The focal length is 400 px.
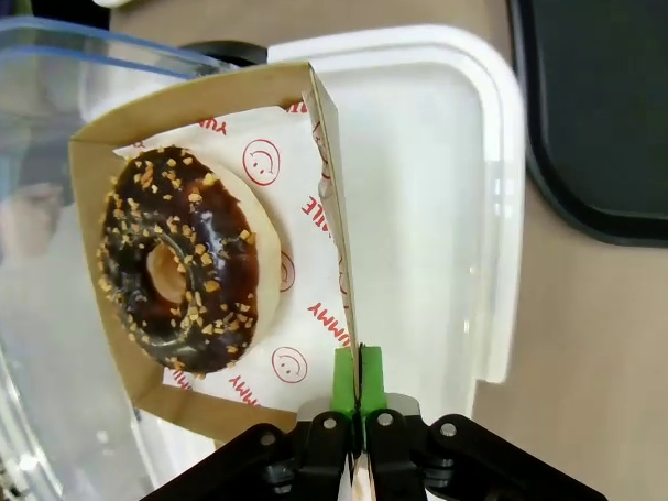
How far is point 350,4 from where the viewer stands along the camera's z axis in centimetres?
20.2

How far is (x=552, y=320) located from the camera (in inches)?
7.90

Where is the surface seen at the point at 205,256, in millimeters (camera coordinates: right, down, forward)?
(-46, 2, 138)

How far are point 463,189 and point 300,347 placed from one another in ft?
0.377

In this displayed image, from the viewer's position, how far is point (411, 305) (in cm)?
22.4

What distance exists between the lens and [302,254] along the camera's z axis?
0.520 feet

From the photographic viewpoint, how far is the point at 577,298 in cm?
19.3

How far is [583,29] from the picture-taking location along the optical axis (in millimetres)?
161

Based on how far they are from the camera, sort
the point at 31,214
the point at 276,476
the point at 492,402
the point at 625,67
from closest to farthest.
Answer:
the point at 276,476
the point at 625,67
the point at 492,402
the point at 31,214

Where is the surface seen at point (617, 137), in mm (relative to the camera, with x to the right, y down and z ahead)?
(150, -62, 168)

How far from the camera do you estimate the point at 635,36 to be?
0.492 feet

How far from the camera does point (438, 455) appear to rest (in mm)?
90

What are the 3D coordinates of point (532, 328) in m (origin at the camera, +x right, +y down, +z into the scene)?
(0.114, 0.044, 0.206)

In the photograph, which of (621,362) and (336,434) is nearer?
(336,434)

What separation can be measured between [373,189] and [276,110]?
0.085 metres

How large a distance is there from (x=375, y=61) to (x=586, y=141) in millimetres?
118

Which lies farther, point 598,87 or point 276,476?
point 598,87

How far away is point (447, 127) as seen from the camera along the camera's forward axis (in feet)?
0.636

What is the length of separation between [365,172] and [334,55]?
0.216 ft

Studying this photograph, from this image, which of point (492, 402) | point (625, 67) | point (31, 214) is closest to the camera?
point (625, 67)

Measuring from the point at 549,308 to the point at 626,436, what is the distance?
0.378 feet

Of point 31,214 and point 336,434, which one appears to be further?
point 31,214

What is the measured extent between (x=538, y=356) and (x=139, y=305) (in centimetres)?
21.5
